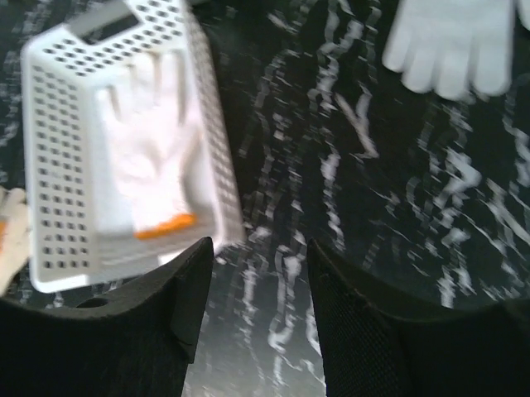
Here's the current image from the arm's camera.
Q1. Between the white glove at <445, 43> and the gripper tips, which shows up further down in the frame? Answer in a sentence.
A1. The gripper tips are further down in the frame.

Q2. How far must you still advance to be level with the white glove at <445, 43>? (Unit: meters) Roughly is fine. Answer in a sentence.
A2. The gripper's remaining advance to be level with the white glove at <445, 43> is 0.26 m.

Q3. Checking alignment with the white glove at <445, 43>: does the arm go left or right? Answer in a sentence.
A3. Relative to the end effector, the white glove at <445, 43> falls on the right.

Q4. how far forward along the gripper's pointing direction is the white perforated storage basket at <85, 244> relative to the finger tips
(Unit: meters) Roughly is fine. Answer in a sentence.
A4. The white perforated storage basket at <85, 244> lies ahead of the gripper tips, along the gripper axis, by 0.13 m.

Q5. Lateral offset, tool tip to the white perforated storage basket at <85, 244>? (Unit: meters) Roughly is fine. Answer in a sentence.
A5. I need to move sideways to line up with the white perforated storage basket at <85, 244>, and the move is 0.21 m to the left.

